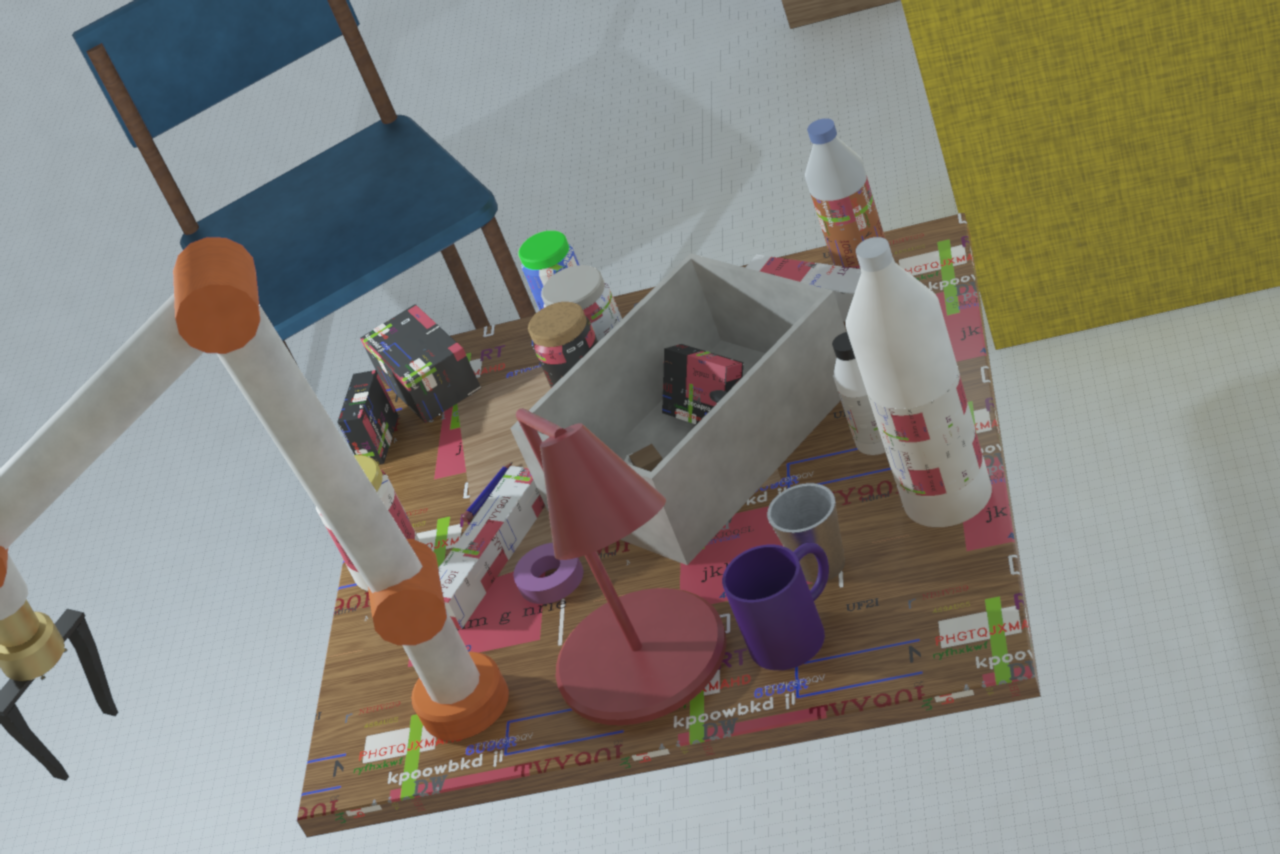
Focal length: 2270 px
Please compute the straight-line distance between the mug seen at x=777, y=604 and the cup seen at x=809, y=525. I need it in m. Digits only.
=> 0.16
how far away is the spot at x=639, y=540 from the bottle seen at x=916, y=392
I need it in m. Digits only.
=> 0.36
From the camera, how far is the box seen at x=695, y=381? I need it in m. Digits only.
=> 2.40
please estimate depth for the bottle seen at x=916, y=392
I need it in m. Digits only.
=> 2.09
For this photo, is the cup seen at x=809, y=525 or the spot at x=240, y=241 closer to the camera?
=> cup seen at x=809, y=525
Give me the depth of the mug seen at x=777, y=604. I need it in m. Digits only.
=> 2.07
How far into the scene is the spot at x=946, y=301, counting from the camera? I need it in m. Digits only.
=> 2.46
